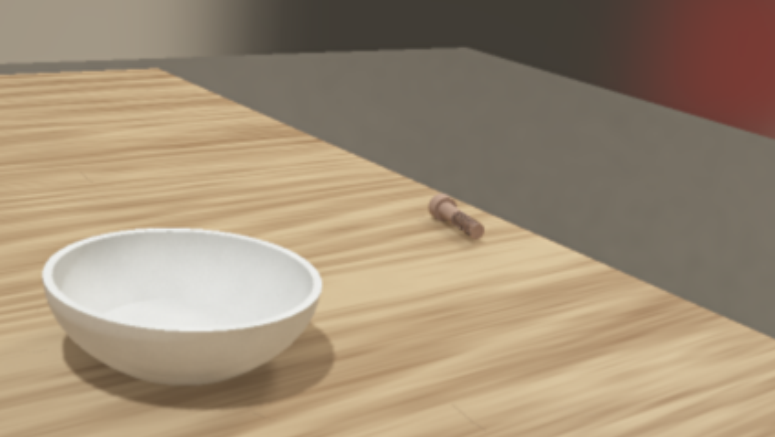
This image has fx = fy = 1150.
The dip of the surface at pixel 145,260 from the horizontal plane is 65 deg.
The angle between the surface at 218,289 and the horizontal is 47 deg.
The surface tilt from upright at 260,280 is 31 deg.
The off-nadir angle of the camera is 72 deg.
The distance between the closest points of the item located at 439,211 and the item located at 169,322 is 13.4 cm.
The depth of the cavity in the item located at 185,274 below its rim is 2.2 cm.
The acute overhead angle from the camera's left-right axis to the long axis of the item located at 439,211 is 65 deg.
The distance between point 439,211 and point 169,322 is 18.9 cm.
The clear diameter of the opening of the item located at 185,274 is 8.5 cm.
